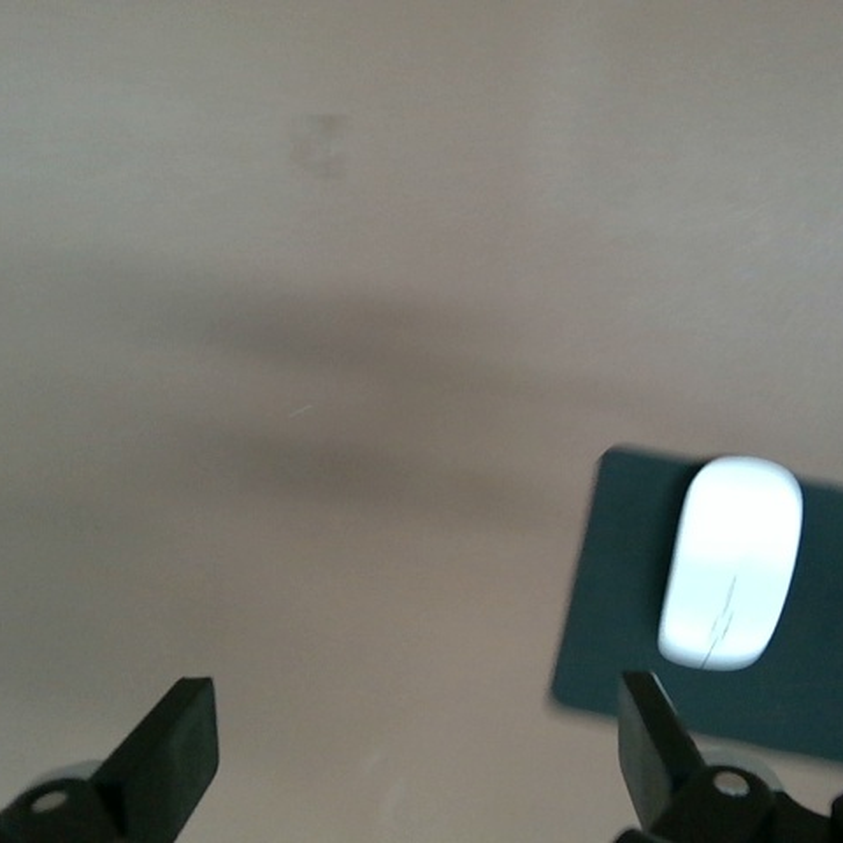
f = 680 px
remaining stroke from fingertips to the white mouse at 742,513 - 17 cm
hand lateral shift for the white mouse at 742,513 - right by 15 cm
